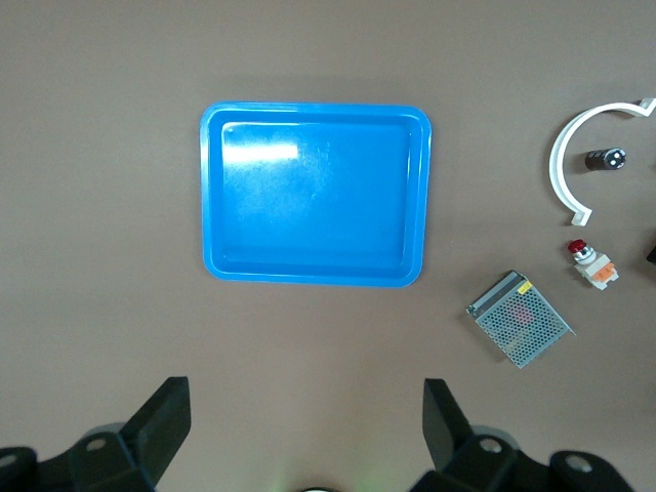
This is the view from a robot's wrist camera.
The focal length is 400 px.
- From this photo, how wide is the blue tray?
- approximately 332 mm
